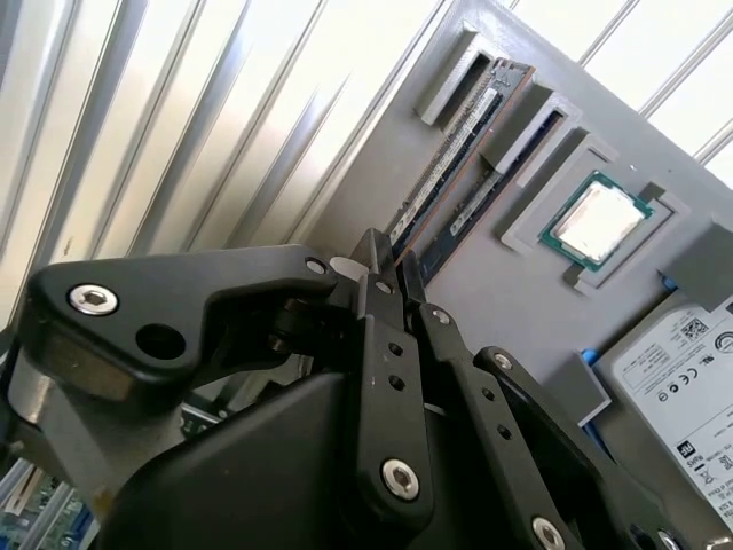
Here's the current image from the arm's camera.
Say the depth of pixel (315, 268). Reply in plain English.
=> The distance from the camera to pixel (315, 268) comes out to 11.4 cm.
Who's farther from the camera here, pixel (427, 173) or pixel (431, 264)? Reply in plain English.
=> Comparing pixel (431, 264) and pixel (427, 173), the more distant object is pixel (431, 264).
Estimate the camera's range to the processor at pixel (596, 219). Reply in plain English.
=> The camera sees the processor at pixel (596, 219) at a depth of 20.1 cm.
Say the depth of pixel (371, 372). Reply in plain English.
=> The distance from the camera to pixel (371, 372) comes out to 8.1 cm.
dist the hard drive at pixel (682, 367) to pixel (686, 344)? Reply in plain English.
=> The direct distance between the hard drive at pixel (682, 367) and pixel (686, 344) works out to 1.1 cm.
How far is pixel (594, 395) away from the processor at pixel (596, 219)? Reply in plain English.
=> A string stretched from pixel (594, 395) to the processor at pixel (596, 219) would measure 9.0 cm.
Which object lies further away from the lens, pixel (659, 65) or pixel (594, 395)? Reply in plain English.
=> As for pixel (659, 65) and pixel (594, 395), the farther away is pixel (594, 395).
